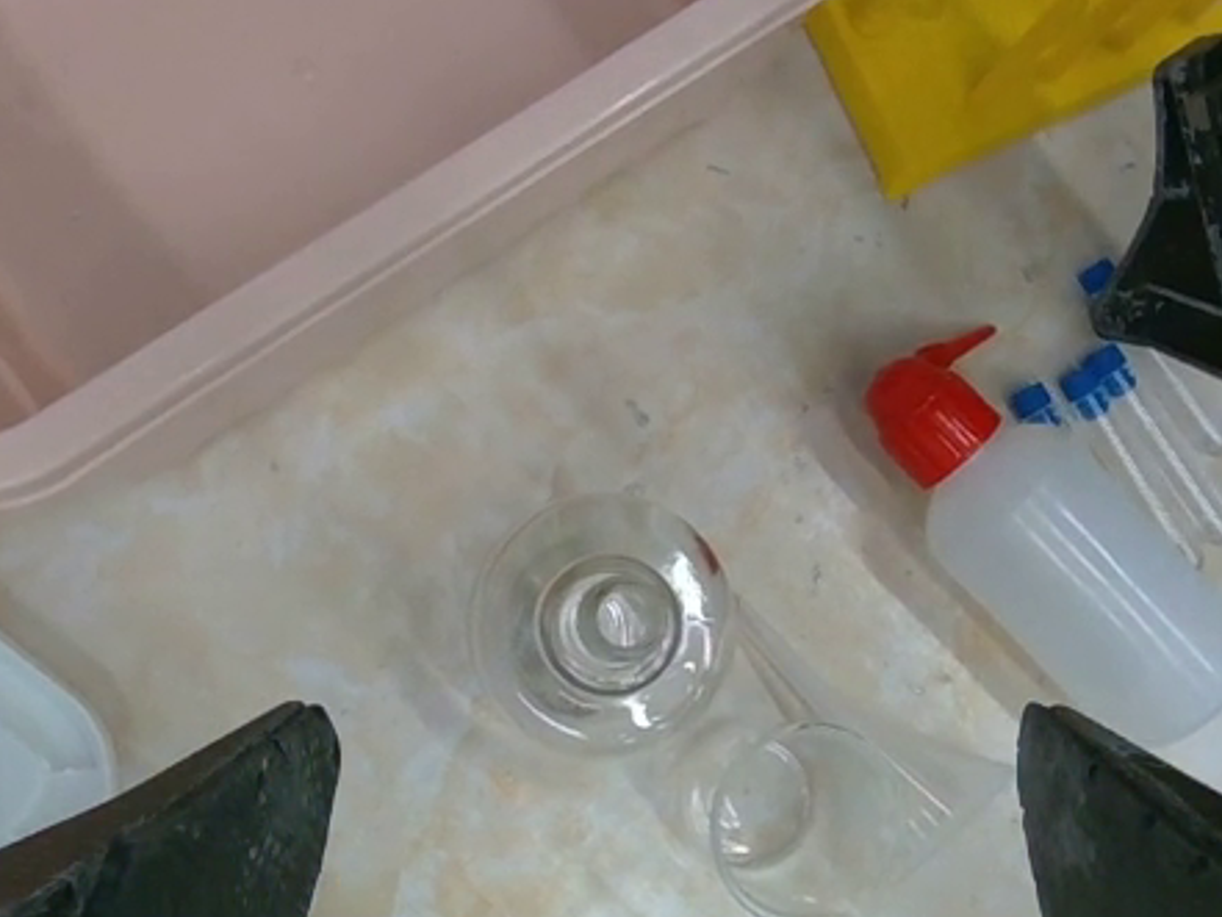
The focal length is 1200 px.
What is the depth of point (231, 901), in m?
0.115
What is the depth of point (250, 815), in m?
0.120
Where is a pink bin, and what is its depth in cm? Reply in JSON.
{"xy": [59, 164], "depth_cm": 37.1}
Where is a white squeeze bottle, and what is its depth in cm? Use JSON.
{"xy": [1046, 541], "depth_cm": 37.4}
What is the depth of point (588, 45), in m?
0.404
